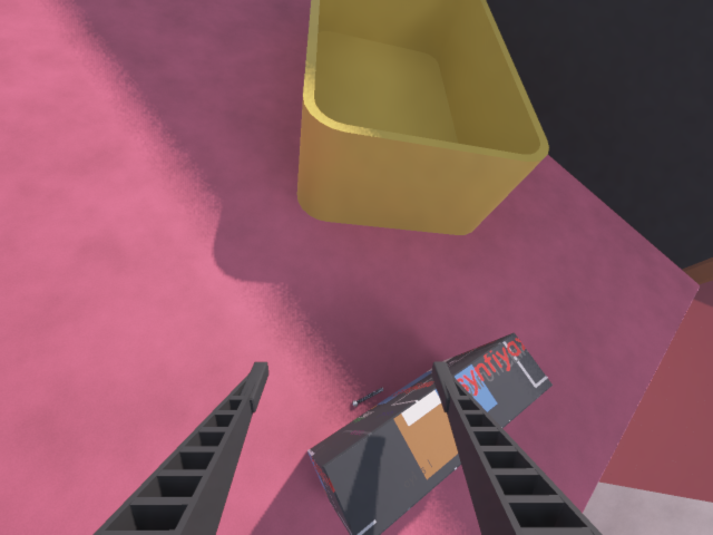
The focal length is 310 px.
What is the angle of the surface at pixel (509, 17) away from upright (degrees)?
0°
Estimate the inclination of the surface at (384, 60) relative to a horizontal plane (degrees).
0°
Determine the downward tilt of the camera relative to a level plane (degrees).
60°
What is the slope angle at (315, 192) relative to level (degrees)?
90°
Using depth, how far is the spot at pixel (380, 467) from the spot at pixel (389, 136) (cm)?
19.4cm
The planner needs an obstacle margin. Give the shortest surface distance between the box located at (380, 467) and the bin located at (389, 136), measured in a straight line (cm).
12.9cm
